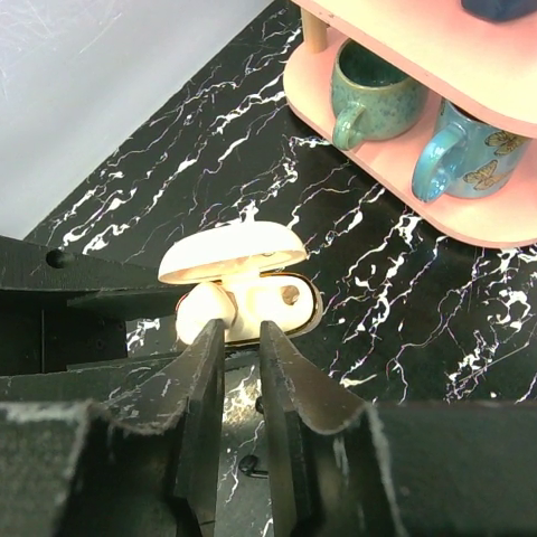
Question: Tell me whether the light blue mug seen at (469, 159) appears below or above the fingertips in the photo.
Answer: Above

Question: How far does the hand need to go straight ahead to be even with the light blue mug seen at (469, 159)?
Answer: ~251 millimetres

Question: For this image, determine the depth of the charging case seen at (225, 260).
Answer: ~147 millimetres

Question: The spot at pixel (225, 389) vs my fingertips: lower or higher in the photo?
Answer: Lower

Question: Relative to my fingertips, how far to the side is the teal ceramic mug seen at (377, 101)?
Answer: Right: 138 millimetres

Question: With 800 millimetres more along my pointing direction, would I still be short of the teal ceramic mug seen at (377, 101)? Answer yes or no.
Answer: No

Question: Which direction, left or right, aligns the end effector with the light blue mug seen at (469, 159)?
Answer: Right

